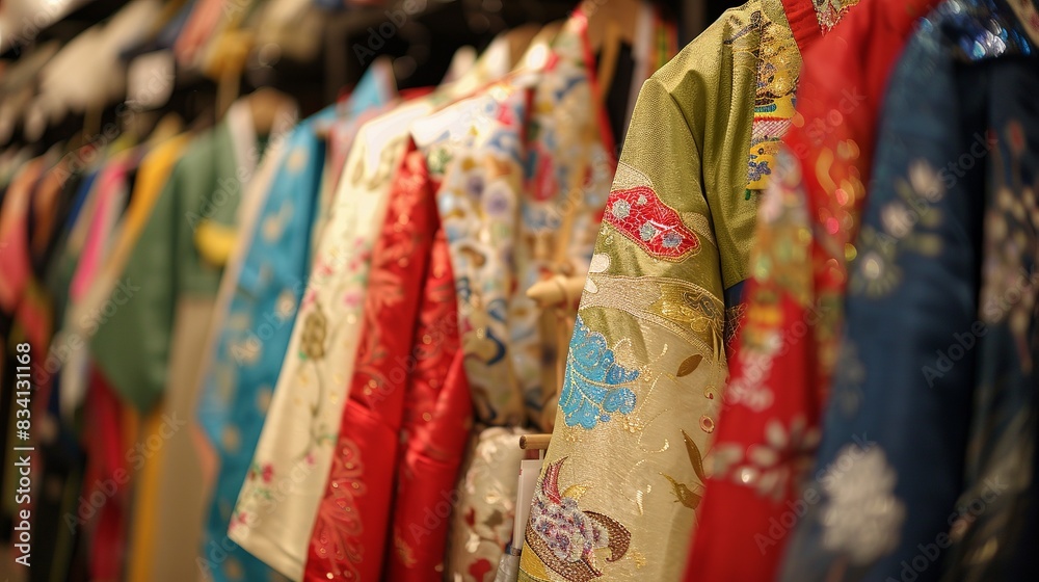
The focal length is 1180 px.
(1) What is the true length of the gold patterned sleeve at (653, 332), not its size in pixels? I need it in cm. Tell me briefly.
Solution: Best guess, 55.0 cm.
